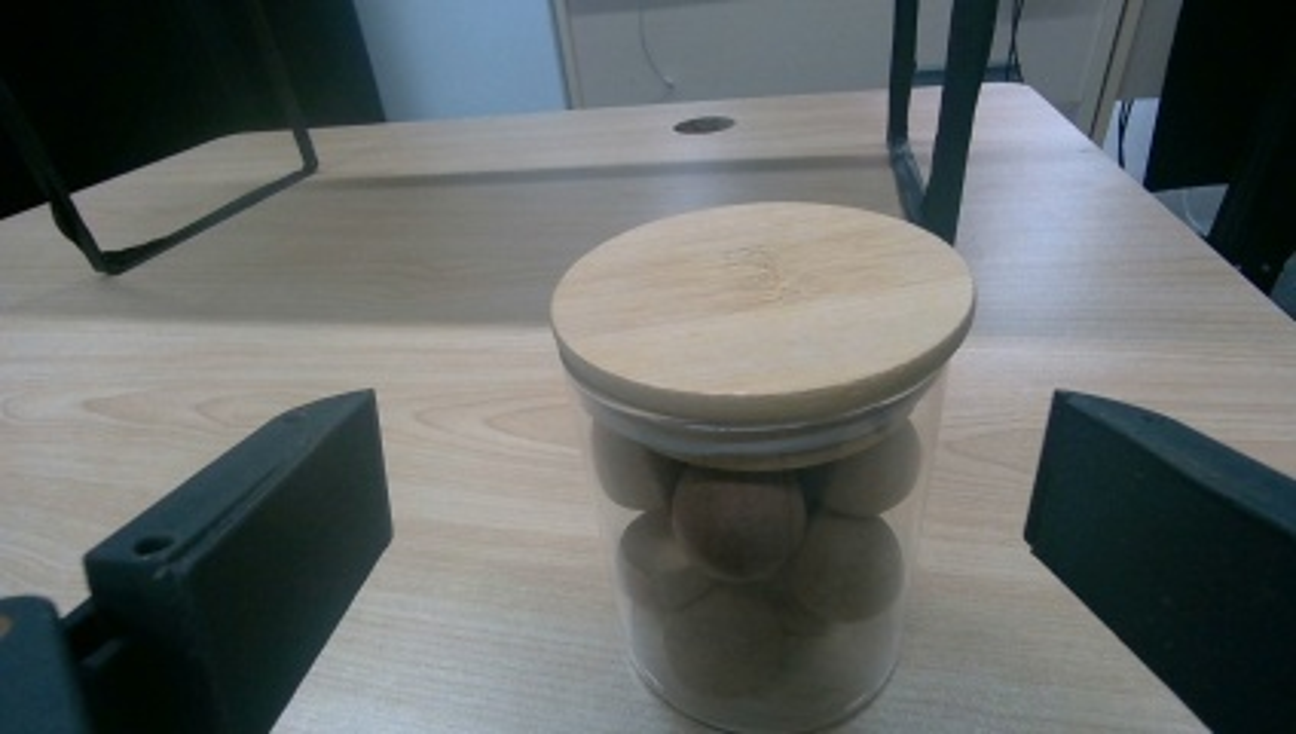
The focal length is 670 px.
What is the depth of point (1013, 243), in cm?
30.6
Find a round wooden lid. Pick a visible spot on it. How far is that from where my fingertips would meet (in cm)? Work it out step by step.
Where the fingertips would meet: at (699, 405), depth: about 11.2 cm
Round wooden lid: at (753, 313), depth: about 10.8 cm
Ahead = object depth - fingertip depth = 10.8 - 11.2 = -0.4 cm
Right of the fingertips: about 0.8 cm
Down from the fingertips: about -1.5 cm
Straight-line distance = sqrt(ahead^2 + right^2 + down^2) = sqrt((-0.4)^2 + 0.8^2 + (-1.5)^2) = 1.7 cm
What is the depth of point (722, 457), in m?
0.10
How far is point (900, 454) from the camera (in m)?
0.10
